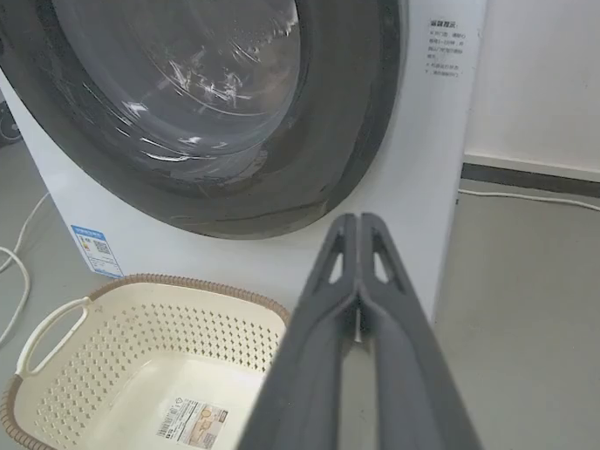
**Question:** Can you measure the surface at (502, 334) to the surface at (526, 119)?
**Answer:** 46.8 cm

**Question:** Where along the depth axis is the surface at (514, 225), counting from the camera?
**Answer:** 85.1 cm

**Question:** The surface at (206, 323) is less than 40 cm from camera, true? Write 1 for yes and 0 for no.
**Answer:** 0

**Question:** Which is the closer of the two, the surface at (526, 119) or the surface at (502, 334)?
**Answer:** The surface at (502, 334)

**Question:** Depth estimate for the surface at (130, 62), please.
**Answer:** 56.3 cm

